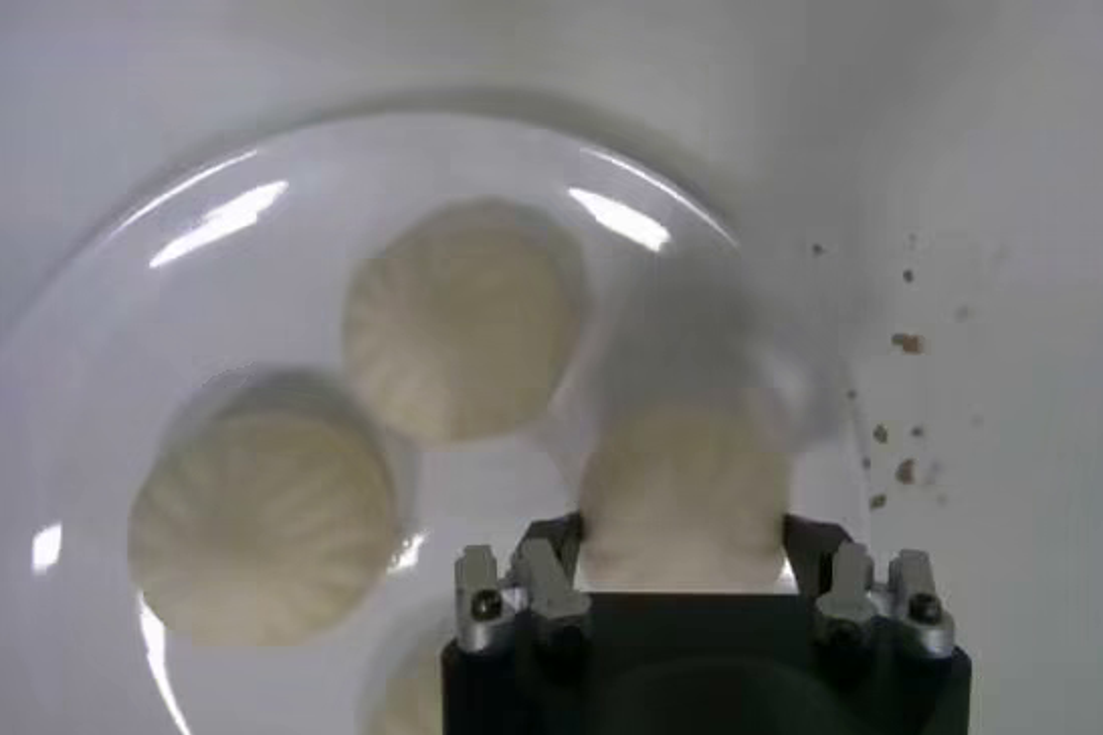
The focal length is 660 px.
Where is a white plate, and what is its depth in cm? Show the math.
Pixel: (196, 297)
Opposite edges: (253, 147), (445, 610)
Size in pixels = sqrt((445 - 253)^2 + (610 - 147)^2) = 501 px
Real size: about 20.1 cm
Depth = focal length * real size / size in pixels = 660 * 20.1 / 501 = 26.5 cm
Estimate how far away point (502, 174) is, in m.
0.275
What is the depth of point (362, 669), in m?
0.277
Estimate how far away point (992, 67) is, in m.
0.338
